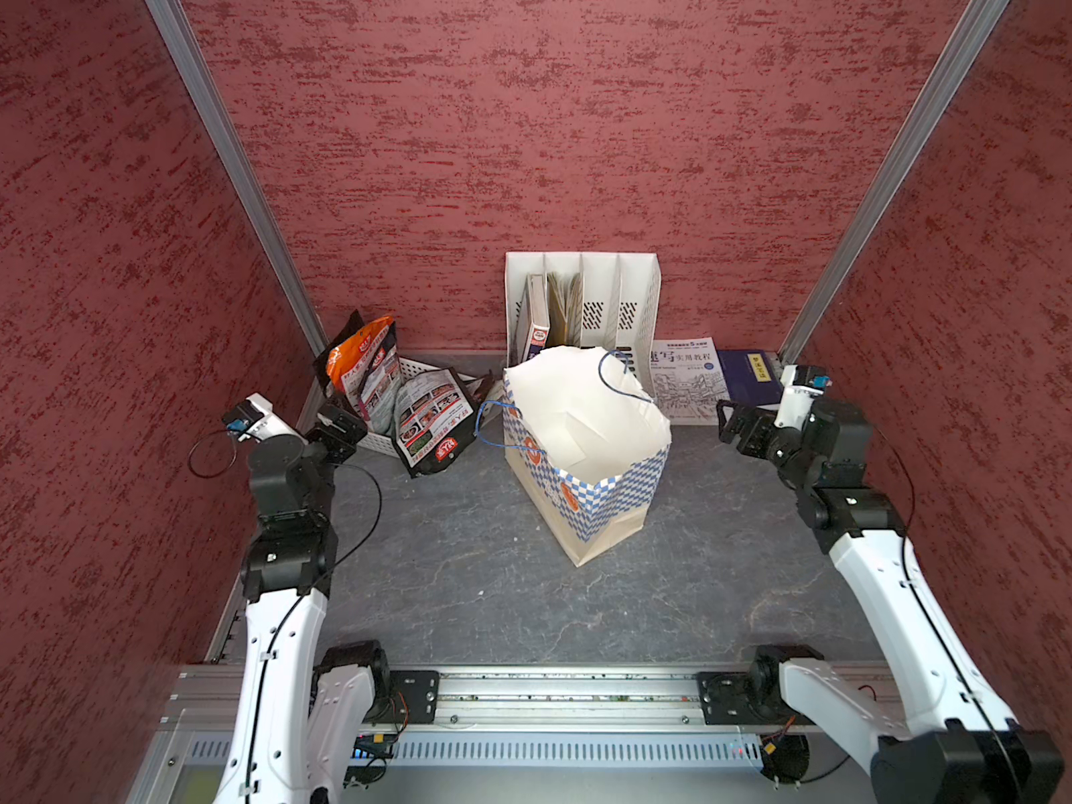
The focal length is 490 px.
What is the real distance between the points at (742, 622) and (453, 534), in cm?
54.0
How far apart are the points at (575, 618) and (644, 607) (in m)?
0.124
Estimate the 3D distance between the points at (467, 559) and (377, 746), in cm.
30.2
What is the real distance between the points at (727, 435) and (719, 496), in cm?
33.0
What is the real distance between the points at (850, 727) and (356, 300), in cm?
114.9
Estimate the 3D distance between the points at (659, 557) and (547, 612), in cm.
23.1
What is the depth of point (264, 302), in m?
1.005
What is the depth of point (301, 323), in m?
1.160
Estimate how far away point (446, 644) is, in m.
0.807
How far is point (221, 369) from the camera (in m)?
0.861
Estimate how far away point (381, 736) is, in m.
0.725
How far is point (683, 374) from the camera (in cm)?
117.6
